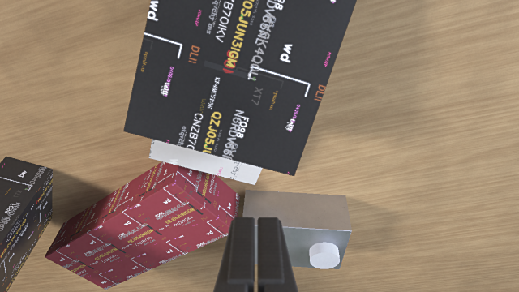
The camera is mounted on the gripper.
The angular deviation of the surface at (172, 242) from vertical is 90 deg.
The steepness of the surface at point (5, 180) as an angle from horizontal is 90 deg.
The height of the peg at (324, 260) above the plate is 0.011 meters.
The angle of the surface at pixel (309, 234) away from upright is 90 deg.
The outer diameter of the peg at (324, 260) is 0.029 meters.
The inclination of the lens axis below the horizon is 50 deg.
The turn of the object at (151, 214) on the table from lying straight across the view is 38 deg.
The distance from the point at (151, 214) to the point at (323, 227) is 0.160 meters.
